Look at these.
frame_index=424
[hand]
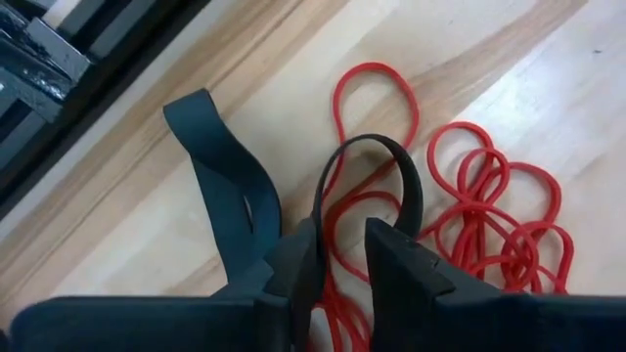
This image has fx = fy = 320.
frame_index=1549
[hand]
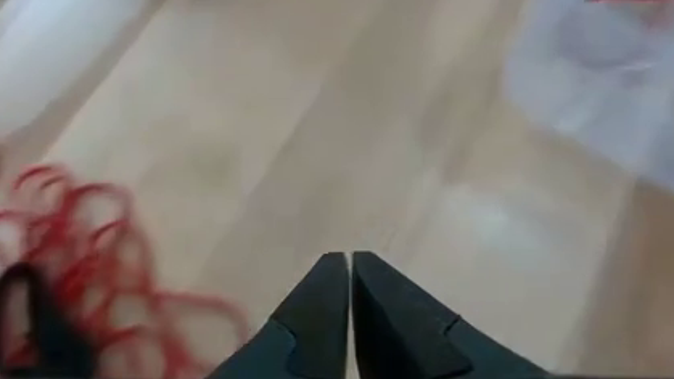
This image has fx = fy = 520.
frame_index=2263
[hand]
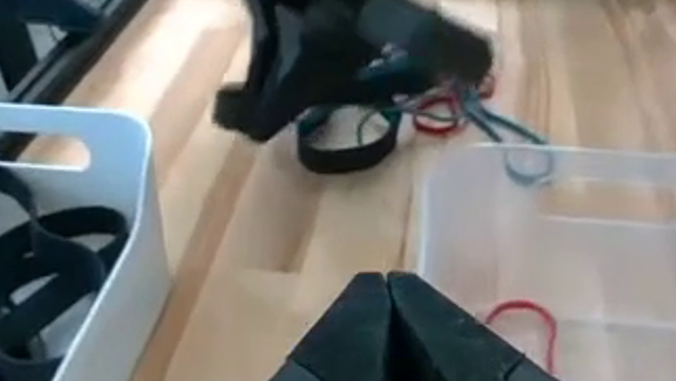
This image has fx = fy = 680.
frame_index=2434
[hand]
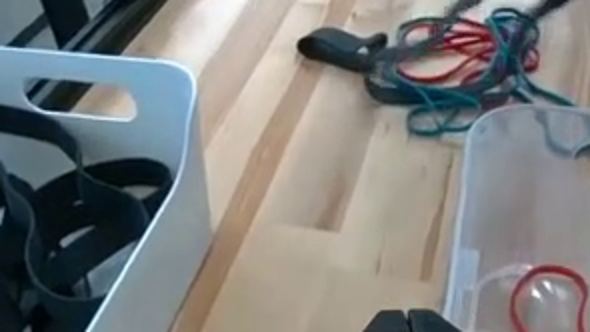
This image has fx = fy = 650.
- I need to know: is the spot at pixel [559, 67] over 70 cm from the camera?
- no
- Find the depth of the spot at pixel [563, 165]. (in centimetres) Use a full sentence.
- From the look of it, the spot at pixel [563, 165] is 32.8 cm from the camera.
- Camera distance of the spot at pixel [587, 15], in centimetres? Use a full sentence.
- From the look of it, the spot at pixel [587, 15] is 44.3 cm from the camera.
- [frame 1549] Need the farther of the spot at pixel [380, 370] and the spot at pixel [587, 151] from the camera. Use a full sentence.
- Ranking the spot at pixel [380, 370] and the spot at pixel [587, 151] by depth, the farther comes out as the spot at pixel [587, 151].
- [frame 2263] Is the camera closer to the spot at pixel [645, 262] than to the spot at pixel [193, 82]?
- yes
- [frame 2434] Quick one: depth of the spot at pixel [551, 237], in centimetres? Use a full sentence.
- The distance between the camera and the spot at pixel [551, 237] comes out to 29.0 cm.
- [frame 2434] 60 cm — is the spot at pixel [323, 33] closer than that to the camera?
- yes
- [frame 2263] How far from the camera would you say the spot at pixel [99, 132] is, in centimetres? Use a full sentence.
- The distance between the camera and the spot at pixel [99, 132] comes out to 28.2 cm.
